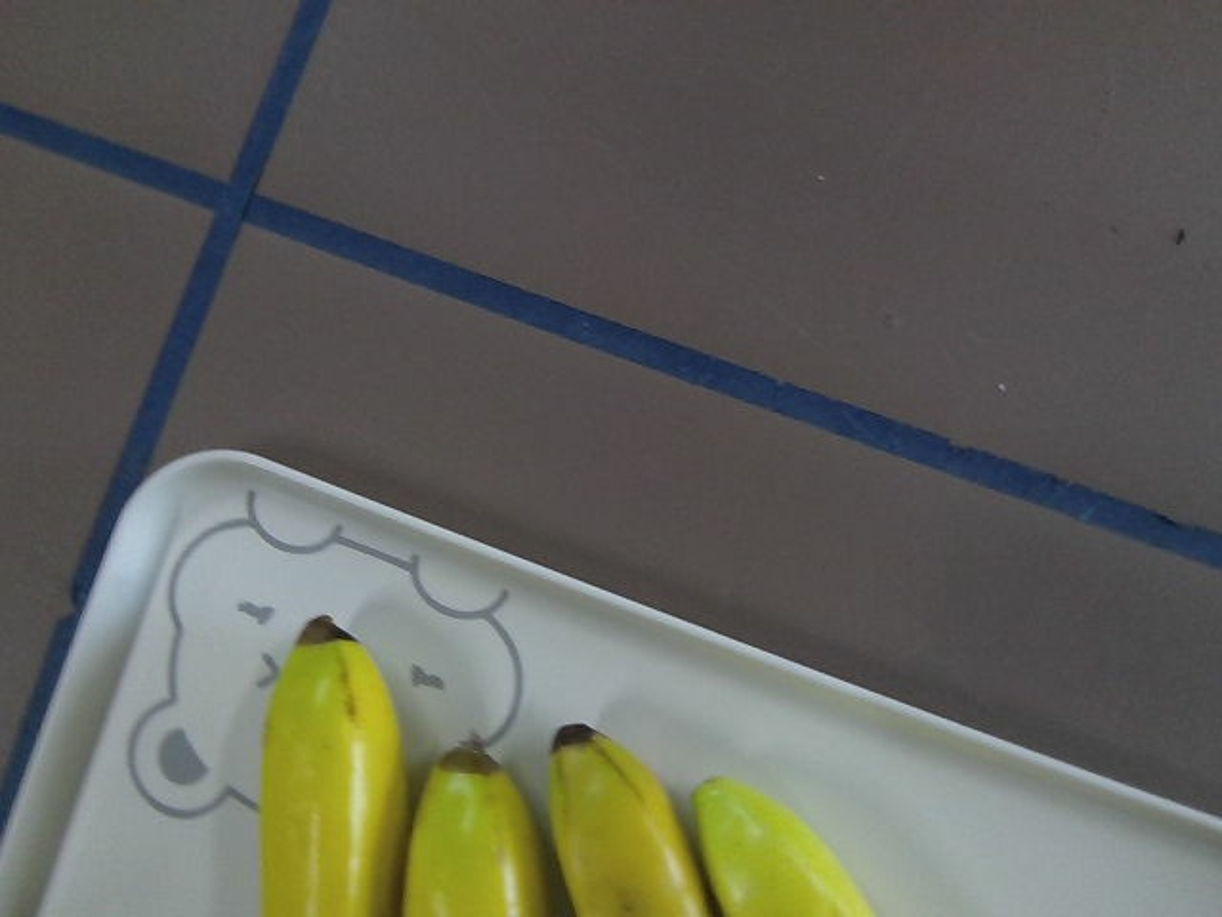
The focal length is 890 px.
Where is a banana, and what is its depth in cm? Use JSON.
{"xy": [333, 810], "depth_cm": 23.5}
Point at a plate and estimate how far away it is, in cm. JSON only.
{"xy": [134, 822], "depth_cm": 26.9}
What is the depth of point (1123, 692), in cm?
25.2
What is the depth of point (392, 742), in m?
0.249
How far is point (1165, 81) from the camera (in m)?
0.267
